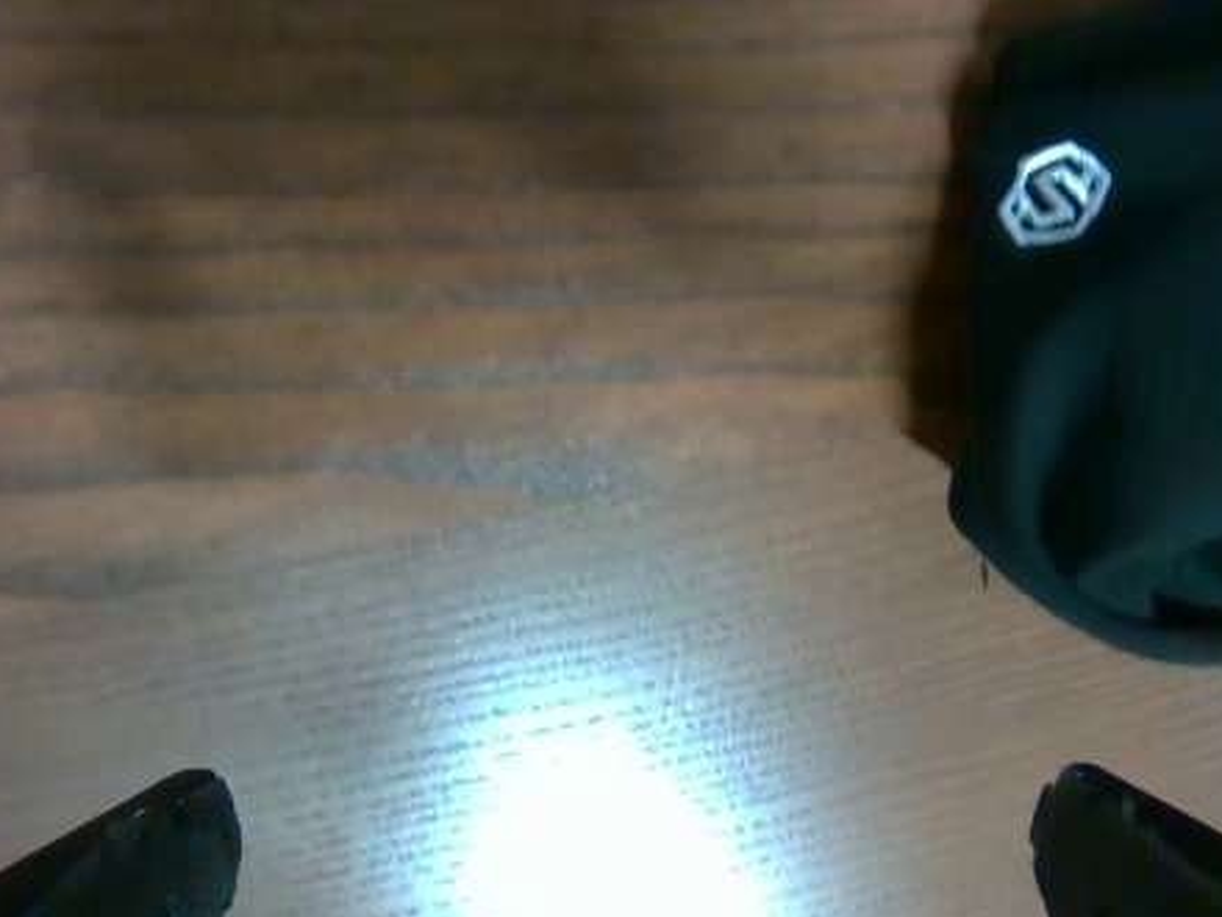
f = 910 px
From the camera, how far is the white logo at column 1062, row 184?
16.3 cm
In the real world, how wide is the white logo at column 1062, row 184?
1.5 cm
